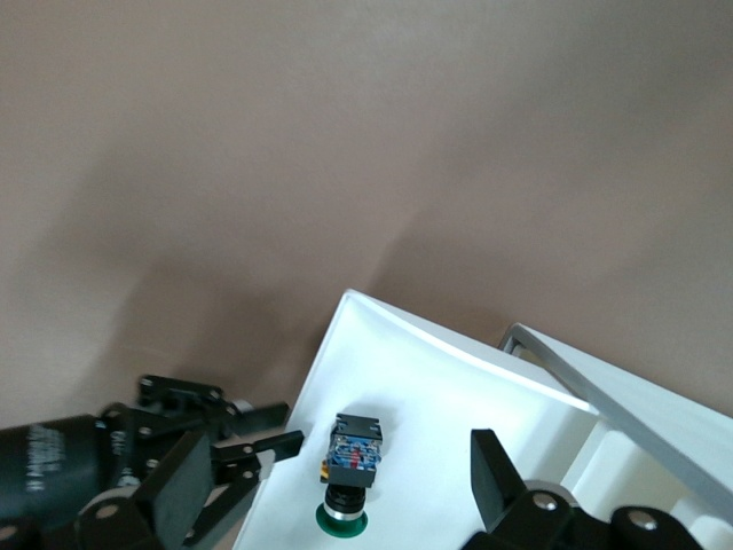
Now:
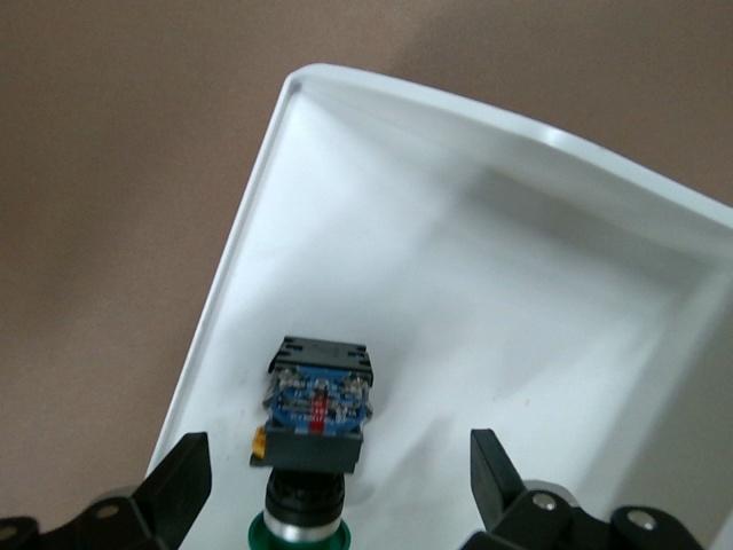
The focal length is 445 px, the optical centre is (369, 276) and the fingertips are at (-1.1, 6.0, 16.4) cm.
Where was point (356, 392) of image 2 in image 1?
[374, 448]
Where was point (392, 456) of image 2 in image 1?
[390, 480]
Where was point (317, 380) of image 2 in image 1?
[355, 442]
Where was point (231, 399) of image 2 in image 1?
[307, 445]
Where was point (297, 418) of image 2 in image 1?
[344, 460]
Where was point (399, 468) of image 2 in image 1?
[393, 486]
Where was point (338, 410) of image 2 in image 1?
[365, 457]
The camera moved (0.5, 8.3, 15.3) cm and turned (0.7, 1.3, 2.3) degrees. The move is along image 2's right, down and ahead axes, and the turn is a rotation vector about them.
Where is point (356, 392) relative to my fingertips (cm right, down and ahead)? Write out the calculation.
Match in image 1: (374, 448)
Lens distortion: small
Without the rotation = (374, 448) rotated by (-0.7, -1.3, -2.3) degrees = (371, 454)
Shift in y = 454 - 392 = 62 px
Pixels from centre = 454 - 276 = 178 px
Depth = (focal length × move down - pixels from centre × move ahead) / shift = (445 × 8.3 - 178 × 15.3) / 62 = (3693.5 - 2723.4) / 62 = 970.1 / 62 = 15.6 cm
Right of the camera = (x - centre x) × depth / focal length = (356 - 369) × 15.6 / 445 = -0.5 cm
Down from the camera = (y - centre y) × depth / focal length = (392 - 276) × 15.6 / 445 = 4.1 cm
From the fingertips = (right, down, depth) - fingertips = (-0.5, 4.1, 15.6) - (-1.1, 6.0, 16.4) = (0.6, -1.9, -0.8) cm
If I closed now, would that point be between the fingertips? no
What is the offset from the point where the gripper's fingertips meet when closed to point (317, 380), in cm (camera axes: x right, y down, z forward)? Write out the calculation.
Match in image 1: (355, 442)
Lens distortion: small
Without the rotation = (355, 442) rotated by (-0.7, -1.3, -2.3) degrees = (352, 449)
Shift in y = 449 - 380 = 69 px
Pixels from centre = 449 - 276 = 173 px
Depth = (focal length × move down - pixels from centre × move ahead) / shift = (445 × 8.3 - 173 × 15.3) / 69 = (3693.5 - 2646.9) / 69 = 1046.6 / 69 = 15.2 cm
Right of the camera = (x - centre x) × depth / focal length = (317 - 369) × 15.2 / 445 = -1.8 cm
Down from the camera = (y - centre y) × depth / focal length = (380 - 276) × 15.2 / 445 = 3.6 cm
From the fingertips = (right, down, depth) - fingertips = (-1.8, 3.6, 15.2) - (-1.1, 6.0, 16.4) = (-0.7, -2.4, -1.2) cm
If I closed now, would that point be between the fingertips? no
